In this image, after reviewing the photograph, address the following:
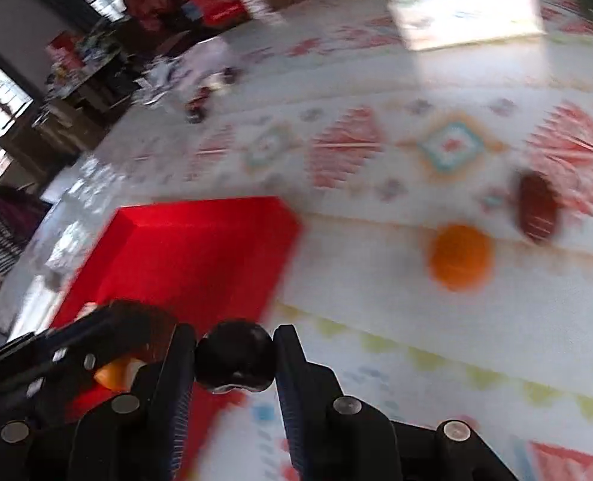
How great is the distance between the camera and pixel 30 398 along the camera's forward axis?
9.7cm

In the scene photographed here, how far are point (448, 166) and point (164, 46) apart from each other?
11.360 feet

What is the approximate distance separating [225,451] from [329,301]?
0.350 ft

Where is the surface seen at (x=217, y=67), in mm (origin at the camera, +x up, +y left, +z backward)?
(315, 134, -605)

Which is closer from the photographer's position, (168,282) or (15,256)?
(168,282)

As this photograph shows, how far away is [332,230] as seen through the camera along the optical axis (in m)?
0.246

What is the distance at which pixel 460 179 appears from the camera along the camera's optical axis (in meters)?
0.215

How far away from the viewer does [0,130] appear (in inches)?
138.29

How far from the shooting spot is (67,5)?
377.3 cm

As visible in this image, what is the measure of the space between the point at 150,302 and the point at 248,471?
17.7 cm

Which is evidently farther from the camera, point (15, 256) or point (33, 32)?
point (33, 32)

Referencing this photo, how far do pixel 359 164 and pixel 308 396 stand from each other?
214mm

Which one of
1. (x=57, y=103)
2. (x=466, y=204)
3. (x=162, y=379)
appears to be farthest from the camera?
(x=57, y=103)

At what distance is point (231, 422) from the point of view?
19.4cm

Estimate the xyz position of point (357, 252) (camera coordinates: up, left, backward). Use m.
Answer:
(-0.007, -0.038, -0.225)

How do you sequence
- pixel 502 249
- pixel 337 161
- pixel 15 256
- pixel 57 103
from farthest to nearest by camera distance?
pixel 57 103 > pixel 15 256 > pixel 337 161 > pixel 502 249

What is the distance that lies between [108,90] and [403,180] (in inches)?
167.87

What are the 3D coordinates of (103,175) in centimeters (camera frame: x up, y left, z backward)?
(11.7, 33.8, -58.1)

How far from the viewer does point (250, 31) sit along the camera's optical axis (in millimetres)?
647

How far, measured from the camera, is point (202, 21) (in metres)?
2.993

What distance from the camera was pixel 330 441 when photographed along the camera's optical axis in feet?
0.230

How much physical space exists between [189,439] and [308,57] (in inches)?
17.12

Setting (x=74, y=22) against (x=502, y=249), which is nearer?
(x=502, y=249)
